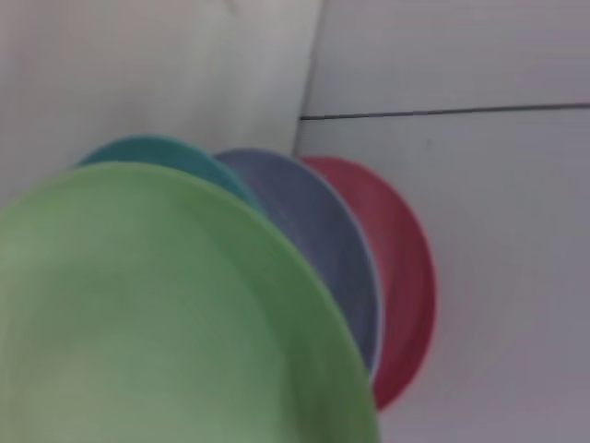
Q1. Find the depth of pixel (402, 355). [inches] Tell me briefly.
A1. It's roughly 16.3 inches from the lens.

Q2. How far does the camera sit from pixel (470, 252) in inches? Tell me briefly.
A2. Maybe 16.7 inches.

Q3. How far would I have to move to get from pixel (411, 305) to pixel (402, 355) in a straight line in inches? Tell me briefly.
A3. I'd say 1.5 inches.

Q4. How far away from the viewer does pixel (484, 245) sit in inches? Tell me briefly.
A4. Approximately 16.5 inches.

